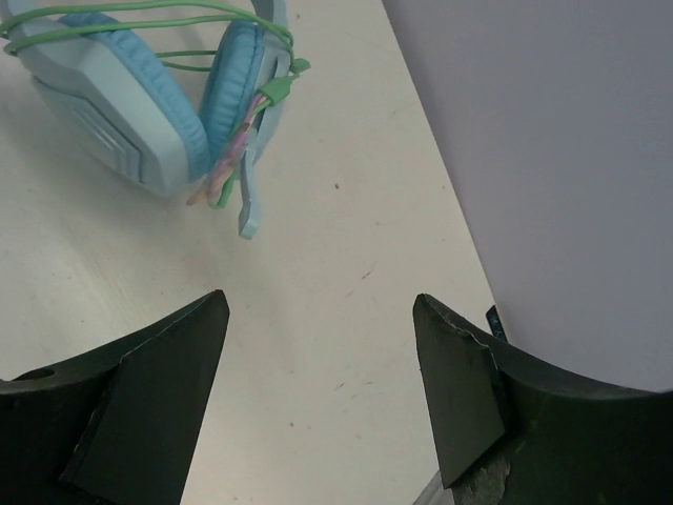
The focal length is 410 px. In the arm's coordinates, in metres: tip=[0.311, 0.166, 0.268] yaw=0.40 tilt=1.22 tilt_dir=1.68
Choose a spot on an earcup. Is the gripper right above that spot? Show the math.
Earcup: at (232, 79)
Where the gripper would land: (142, 330)
Error right in the picture ≈ 0.006 m
Error up in the picture ≈ 0.159 m
Picture right, in the arm's axes = (cos(yaw), sin(yaw)) = (cos(0.40), sin(0.40)) = (0.921, 0.389)
Picture up, in the arm's axes = (-sin(yaw), cos(yaw)) = (-0.389, 0.921)
Move = error right * picture right + error up * picture up = 0.006 * (0.921, 0.389) + 0.159 * (-0.389, 0.921) = (-0.056, 0.149) m
Goal = tip + move = (0.311, 0.166) + (-0.056, 0.149) = (0.255, 0.315) m
Length of the move = sqrt((-0.056)^2 + 0.149^2) = 0.159 m
Lined up (within 0.02 m)? 0.159 >= 0.02, so no
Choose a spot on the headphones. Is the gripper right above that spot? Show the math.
Headphones: at (101, 79)
Where the gripper would land: (142, 330)
Error right in the picture ≈ -0.069 m
Error up in the picture ≈ 0.122 m
Picture right, in the arm's axes = (cos(yaw), sin(yaw)) = (cos(0.40), sin(0.40)) = (0.921, 0.389)
Picture up, in the arm's axes = (-sin(yaw), cos(yaw)) = (-0.389, 0.921)
Move = error right * picture right + error up * picture up = -0.069 * (0.921, 0.389) + 0.122 * (-0.389, 0.921) = (-0.111, 0.086) m
Goal = tip + move = (0.311, 0.166) + (-0.111, 0.086) = (0.200, 0.252) m
Length of the move = sqrt((-0.111)^2 + 0.086^2) = 0.140 m
Lined up (within 0.02 m)? 0.140 >= 0.02, so no
